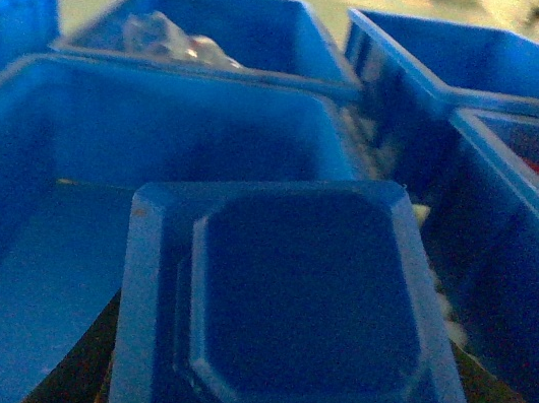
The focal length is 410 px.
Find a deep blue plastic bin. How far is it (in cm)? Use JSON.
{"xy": [494, 196], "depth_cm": 37.8}
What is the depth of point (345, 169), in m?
0.332
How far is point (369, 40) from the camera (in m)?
0.718
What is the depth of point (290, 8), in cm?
82.6
